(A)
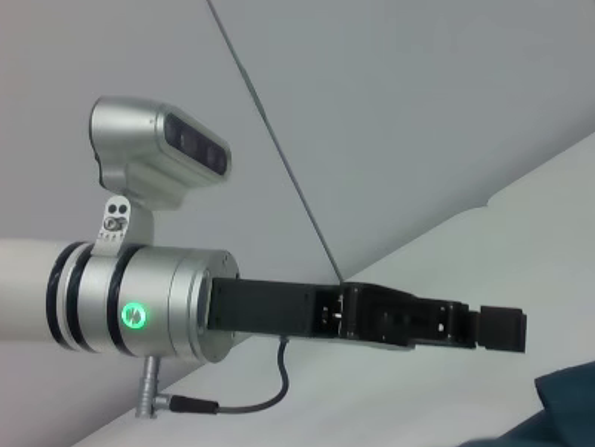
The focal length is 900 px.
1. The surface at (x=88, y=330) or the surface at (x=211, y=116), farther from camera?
surface at (x=211, y=116)
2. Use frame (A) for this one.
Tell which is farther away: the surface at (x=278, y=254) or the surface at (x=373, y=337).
surface at (x=278, y=254)
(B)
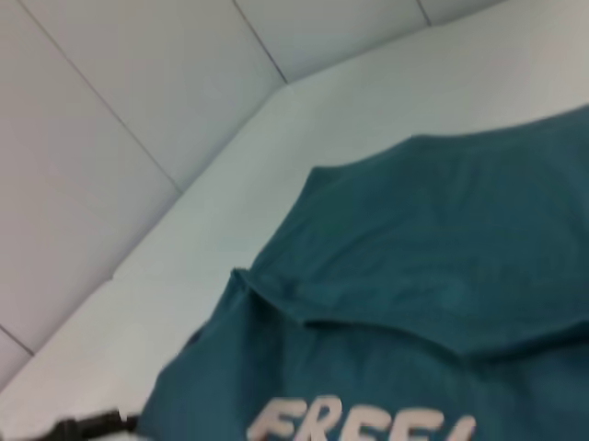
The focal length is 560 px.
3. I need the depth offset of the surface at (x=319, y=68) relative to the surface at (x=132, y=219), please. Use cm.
15.7
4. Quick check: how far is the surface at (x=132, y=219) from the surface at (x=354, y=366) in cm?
67.9
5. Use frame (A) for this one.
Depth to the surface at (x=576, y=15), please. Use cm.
95.1
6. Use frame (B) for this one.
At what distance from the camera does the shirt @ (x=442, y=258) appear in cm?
48.0
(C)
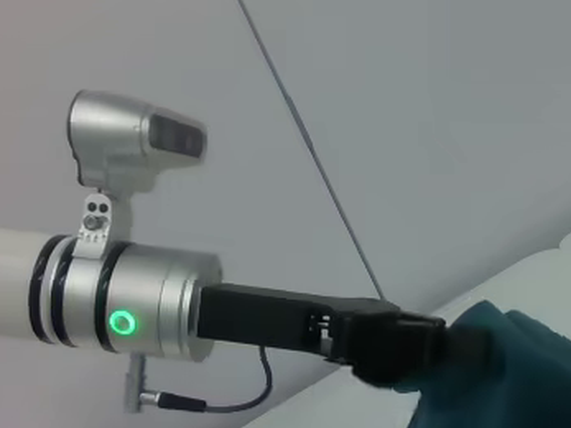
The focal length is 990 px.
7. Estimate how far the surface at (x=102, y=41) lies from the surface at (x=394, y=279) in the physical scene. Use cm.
32.3
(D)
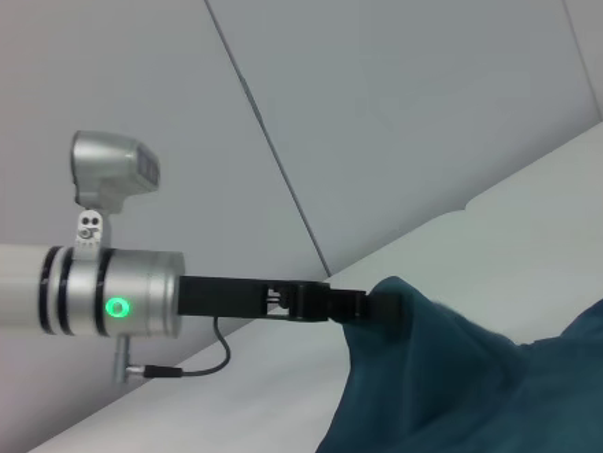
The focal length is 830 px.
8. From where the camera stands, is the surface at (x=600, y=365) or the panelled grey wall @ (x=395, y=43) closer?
surface at (x=600, y=365)
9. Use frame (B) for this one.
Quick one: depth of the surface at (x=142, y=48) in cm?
102.5
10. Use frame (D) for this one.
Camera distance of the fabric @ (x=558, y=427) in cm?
46.0
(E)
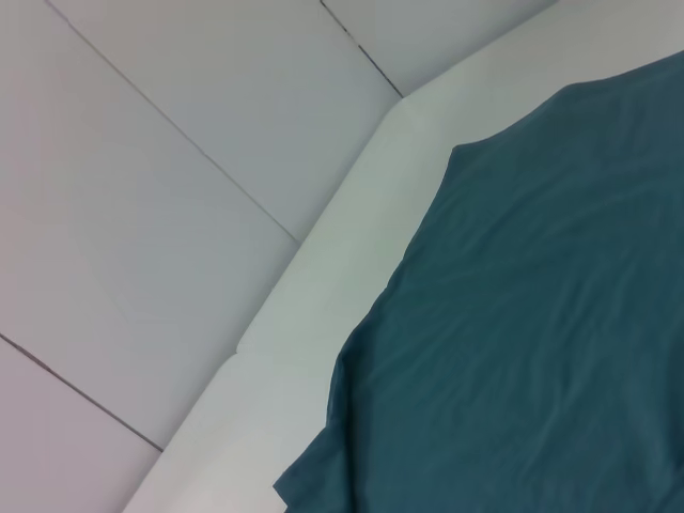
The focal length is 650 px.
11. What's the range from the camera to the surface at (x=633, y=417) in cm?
36.1
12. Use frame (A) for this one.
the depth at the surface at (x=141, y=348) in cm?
43.9
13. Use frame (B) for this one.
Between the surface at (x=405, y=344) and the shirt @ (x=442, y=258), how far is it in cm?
9.4
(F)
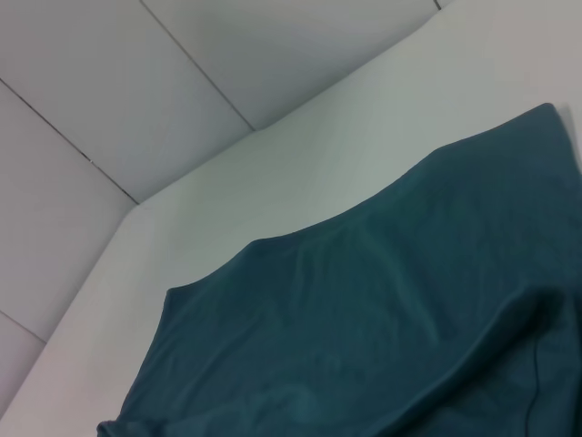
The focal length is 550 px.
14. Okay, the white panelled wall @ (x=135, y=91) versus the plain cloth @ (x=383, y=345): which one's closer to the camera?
plain cloth
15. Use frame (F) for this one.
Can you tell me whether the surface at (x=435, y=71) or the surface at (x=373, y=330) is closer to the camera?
surface at (x=373, y=330)
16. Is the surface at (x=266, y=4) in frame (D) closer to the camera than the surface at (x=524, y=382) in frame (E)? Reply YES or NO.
NO
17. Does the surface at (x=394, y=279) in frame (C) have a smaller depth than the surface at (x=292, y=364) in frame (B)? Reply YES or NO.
NO
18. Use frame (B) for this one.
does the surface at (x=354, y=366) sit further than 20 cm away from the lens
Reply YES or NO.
YES
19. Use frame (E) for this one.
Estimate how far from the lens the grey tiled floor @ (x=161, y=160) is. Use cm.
95.3
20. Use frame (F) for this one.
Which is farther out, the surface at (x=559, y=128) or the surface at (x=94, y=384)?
surface at (x=94, y=384)
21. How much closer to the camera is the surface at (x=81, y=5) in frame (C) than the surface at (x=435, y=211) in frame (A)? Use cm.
13.7
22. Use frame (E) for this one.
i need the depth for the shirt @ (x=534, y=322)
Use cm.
48.3
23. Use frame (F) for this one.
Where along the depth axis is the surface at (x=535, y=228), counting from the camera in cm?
41.2
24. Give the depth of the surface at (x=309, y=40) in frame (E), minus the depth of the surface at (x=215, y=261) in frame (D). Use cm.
25.0
